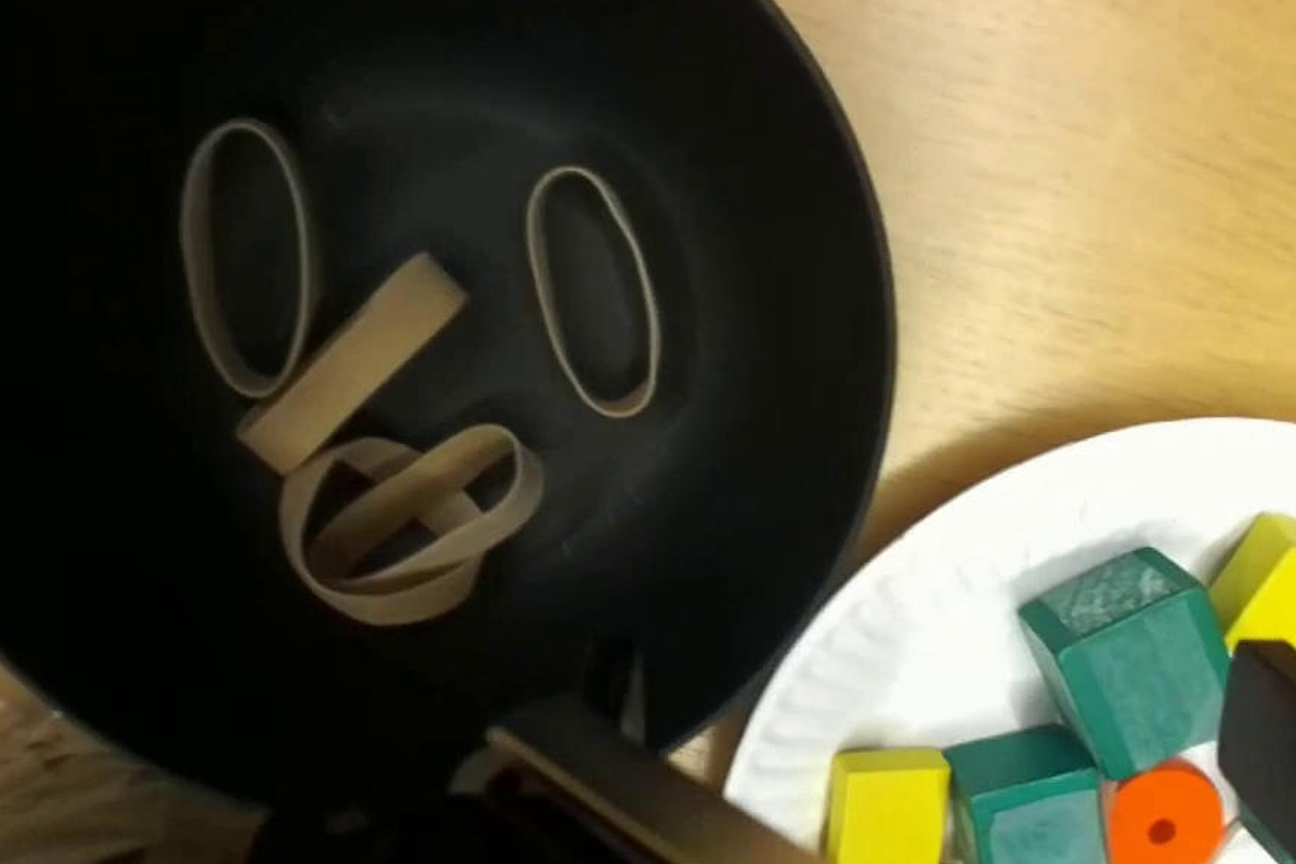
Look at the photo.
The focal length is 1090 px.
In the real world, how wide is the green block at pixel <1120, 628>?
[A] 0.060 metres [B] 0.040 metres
B
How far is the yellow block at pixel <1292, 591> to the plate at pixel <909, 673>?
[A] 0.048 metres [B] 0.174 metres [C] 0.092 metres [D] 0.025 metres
C
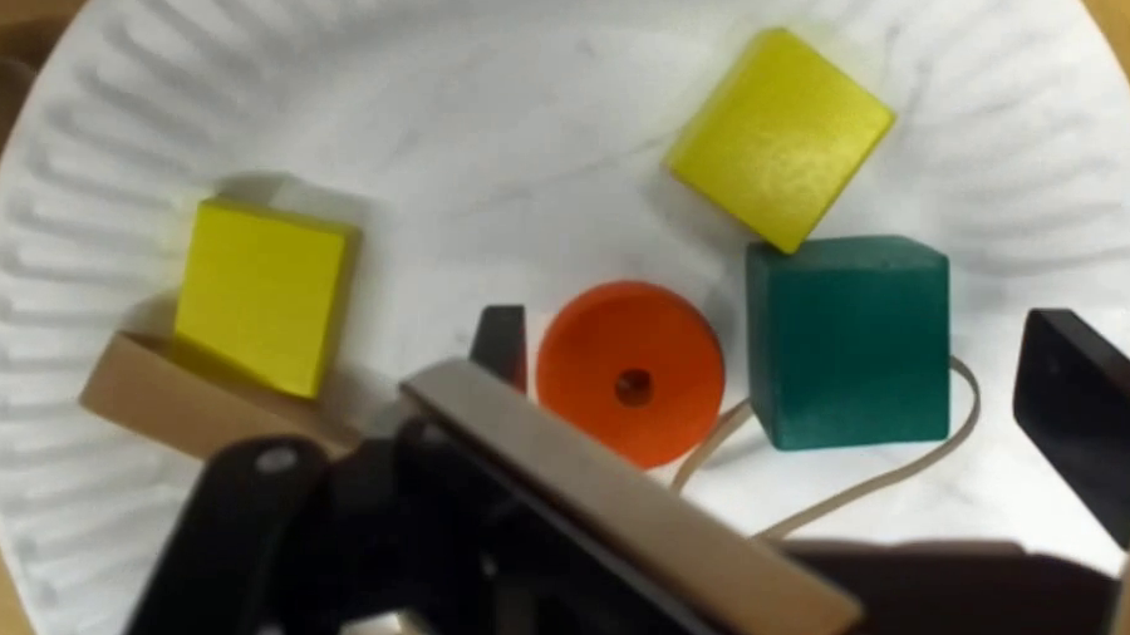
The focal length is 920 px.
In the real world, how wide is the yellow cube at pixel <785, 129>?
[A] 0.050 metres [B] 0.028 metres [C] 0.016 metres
B
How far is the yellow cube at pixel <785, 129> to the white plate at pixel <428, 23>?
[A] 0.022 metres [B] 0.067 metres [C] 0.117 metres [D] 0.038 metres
B
